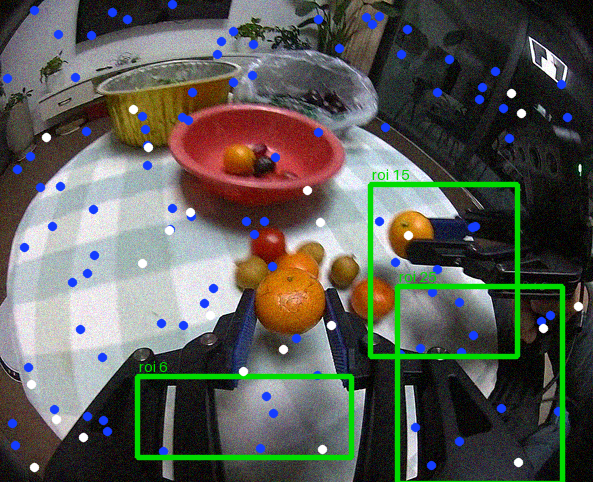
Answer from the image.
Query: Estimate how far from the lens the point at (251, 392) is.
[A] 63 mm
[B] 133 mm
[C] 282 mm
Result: B
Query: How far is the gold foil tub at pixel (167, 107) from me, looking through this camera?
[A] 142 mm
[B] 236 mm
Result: B
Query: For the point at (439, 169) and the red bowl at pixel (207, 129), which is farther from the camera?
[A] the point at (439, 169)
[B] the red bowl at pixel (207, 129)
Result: A
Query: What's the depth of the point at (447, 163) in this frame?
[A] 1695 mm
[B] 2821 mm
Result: A
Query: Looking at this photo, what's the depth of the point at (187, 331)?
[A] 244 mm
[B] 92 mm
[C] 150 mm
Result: C
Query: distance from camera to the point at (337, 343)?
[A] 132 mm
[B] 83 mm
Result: B
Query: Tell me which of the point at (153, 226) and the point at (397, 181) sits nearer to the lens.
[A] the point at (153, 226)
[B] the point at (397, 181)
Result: A
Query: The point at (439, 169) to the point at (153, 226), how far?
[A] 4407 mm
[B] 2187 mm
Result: B
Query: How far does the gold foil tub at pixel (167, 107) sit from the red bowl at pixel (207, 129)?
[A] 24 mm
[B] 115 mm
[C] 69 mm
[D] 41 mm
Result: C
